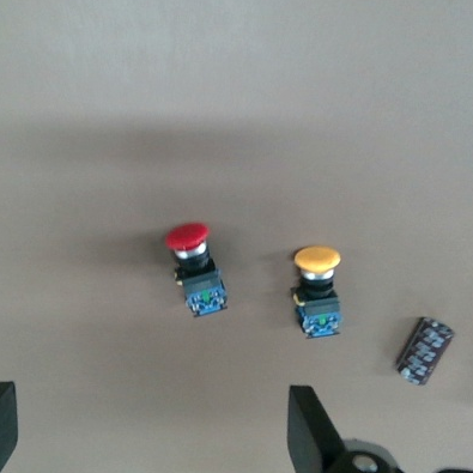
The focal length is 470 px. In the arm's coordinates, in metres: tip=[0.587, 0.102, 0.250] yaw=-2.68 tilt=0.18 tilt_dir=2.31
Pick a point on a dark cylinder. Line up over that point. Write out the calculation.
Dark cylinder: at (425, 350)
Where the gripper would land: (157, 213)
Error right in the picture ≈ 0.254 m
Error up in the picture ≈ -0.136 m
Picture right, in the arm's axes = (cos(yaw), sin(yaw)) = (cos(-2.68), sin(-2.68)) = (-0.895, -0.445)
Picture up, in the arm's axes = (-sin(yaw), cos(yaw)) = (0.445, -0.895)
Move = error right × picture right + error up × picture up = 0.254 × (-0.895, -0.445) + (-0.136) × (0.445, -0.895) = (-0.288, 0.009) m
Goal = tip + move = (0.587, 0.102) + (-0.288, 0.009) = (0.299, 0.111) m
Distance to move = √((-0.288)² + 0.009²) = 0.288 m
Lined up already (within 0.02 m)? 0.288 ≥ 0.02, so no
